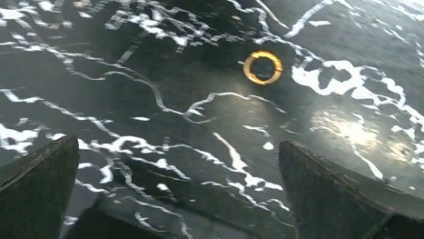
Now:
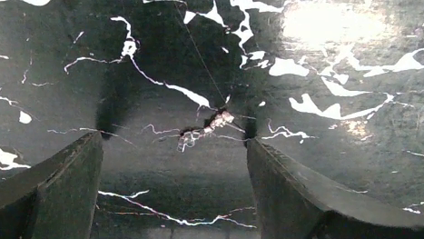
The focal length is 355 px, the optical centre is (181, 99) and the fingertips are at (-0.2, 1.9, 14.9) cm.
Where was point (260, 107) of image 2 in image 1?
[409, 189]
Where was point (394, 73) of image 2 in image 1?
out of view
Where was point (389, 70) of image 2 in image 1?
out of view
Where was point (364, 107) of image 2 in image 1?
out of view
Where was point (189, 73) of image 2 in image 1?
[379, 156]
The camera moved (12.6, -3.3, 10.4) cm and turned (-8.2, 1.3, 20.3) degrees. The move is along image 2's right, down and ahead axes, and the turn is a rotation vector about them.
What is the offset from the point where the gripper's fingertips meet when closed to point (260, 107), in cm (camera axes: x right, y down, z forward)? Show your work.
Match in image 1: (409, 189)
Lens distortion: small
Corrected for the turn = (409, 189) rotated by (8.2, -1.3, -20.3) degrees = (404, 56)
Disparity in x = 404 − 260 = 144 px
Pixels from centre = 404 − 181 = 223 px
Depth = (focal length × move right − pixels from centre × move ahead) / disparity = (355 × 12.6 − 223 × 10.4) / 144 = (4473 − 2319.2) / 144 = 2153.8 / 144 = 15.0 cm
Right of the camera = (x − centre x) × depth / focal length = (260 − 181) × 15.0 / 355 = 3.3 cm
Down from the camera = (y − centre y) × depth / focal length = (107 − 99) × 15.0 / 355 = 0.3 cm
From the fingertips = (right, down, depth) − fingertips = (3.3, 0.3, 15.0) − (-0.2, 1.9, 14.9) = (3.5, -1.6, 0.1) cm
Is that point where the fingertips would close? maybe
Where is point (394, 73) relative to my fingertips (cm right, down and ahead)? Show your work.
Match in image 1: out of view, so can't triangulate
Depth ≈ 13.4 cm
Right of the camera ≈ 8.2 cm
Down from the camera ≈ -1.0 cm
From the fingertips = (right, down, depth) − fingertips = (8.2, -1.0, 13.4) − (-0.2, 1.9, 14.9) = (8.4, -2.9, -1.5) cm
Is that point where the fingertips would close? no
